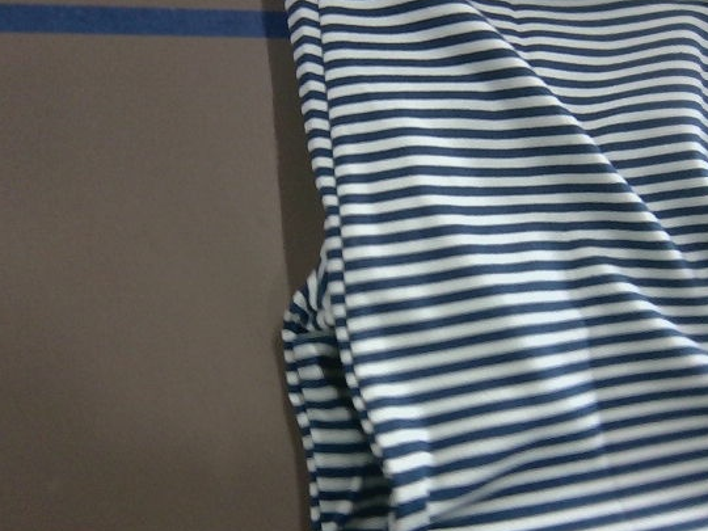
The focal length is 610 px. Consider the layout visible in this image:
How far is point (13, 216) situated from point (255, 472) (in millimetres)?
103

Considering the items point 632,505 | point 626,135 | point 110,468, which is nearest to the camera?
point 110,468

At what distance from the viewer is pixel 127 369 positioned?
17.5 centimetres

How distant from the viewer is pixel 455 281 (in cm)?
18.8

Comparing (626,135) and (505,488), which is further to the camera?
(626,135)

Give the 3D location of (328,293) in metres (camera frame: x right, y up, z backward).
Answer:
(-0.007, -0.008, -0.178)

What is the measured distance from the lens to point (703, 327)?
0.205 m

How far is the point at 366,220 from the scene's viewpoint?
0.612 feet

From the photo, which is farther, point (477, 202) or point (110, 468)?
point (477, 202)

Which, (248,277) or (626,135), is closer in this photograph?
(248,277)

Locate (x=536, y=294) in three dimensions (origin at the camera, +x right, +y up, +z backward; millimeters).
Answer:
(58, -9, -194)

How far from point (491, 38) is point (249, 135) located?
0.290 feet

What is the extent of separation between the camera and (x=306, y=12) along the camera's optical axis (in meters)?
0.206

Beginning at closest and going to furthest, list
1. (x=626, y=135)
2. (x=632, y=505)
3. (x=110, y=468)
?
(x=110, y=468)
(x=632, y=505)
(x=626, y=135)

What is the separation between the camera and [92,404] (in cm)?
17.1

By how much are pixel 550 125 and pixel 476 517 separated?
12.9 cm

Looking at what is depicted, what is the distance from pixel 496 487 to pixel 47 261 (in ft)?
0.482

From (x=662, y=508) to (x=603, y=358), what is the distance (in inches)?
1.92

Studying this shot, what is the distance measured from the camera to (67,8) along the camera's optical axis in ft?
0.646

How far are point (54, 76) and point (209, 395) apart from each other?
4.39 inches

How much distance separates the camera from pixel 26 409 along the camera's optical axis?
0.550 ft

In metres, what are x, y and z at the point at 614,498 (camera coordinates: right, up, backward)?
(0.080, -0.072, -0.188)

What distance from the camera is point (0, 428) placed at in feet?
0.543
